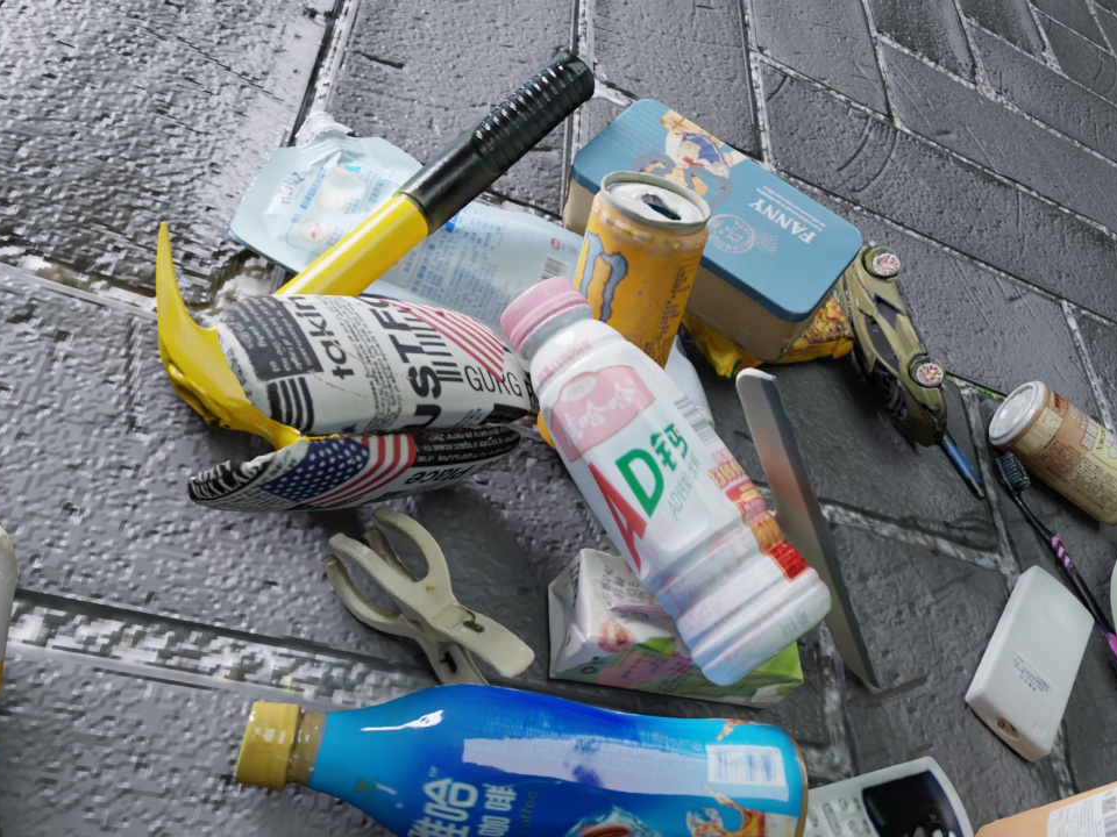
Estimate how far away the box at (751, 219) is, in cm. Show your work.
Edges: (581, 147), (820, 306)
Physical size ≈ 17.4 cm
Apparent size = √((820 - 581)² + (306 - 147)²) = 287 px
Focal length ≈ 1070 px
Depth = focal length · physical size / apparent size = 1070 · 17.4 / 287 = 64.9 cm
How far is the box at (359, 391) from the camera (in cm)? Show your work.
Edges: (228, 372), (526, 374)
Physical size ≈ 12.7 cm
Apparent size = √((526 - 228)² + (374 - 372)²) = 298 px
Depth = focal length · physical size / apparent size = 1070 · 12.7 / 298 = 45.6 cm
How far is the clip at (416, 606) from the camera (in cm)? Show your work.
Edges: (374, 512), (517, 676)
Physical size ≈ 9.4 cm
Apparent size = √((517 - 374)² + (676 - 512)²) = 218 px
Depth = focal length · physical size / apparent size = 1070 · 9.4 / 218 = 46.1 cm
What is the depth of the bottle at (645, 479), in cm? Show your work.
Edges: (524, 294), (779, 651)
Physical size ≈ 20.0 cm
Apparent size = √((779 - 524)² + (651 - 294)²) = 439 px
Depth = focal length · physical size / apparent size = 1070 · 20.0 / 439 = 48.7 cm
